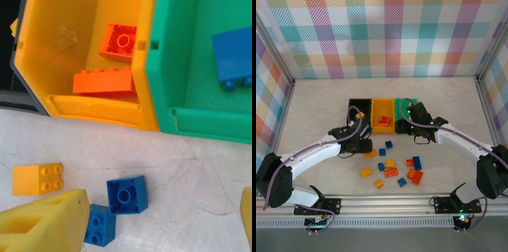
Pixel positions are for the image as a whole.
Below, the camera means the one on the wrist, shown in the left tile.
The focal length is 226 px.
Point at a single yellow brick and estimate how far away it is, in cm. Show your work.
Location: (37, 178)
Endpoints: (36, 164), (38, 195)
Size in pixels = √((38 − 36)² + (195 − 164)²) = 31 px
Actual size ≈ 3.1 cm
Depth = focal length × actual size / size in pixels = 226 × 3.1 / 31 = 22.6 cm
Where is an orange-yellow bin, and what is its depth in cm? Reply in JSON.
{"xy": [94, 107], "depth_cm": 20.3}
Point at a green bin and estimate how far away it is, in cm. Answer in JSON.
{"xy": [238, 127], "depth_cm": 16.3}
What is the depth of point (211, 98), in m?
0.21
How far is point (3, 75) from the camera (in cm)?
29.3
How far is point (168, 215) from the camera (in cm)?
21.4
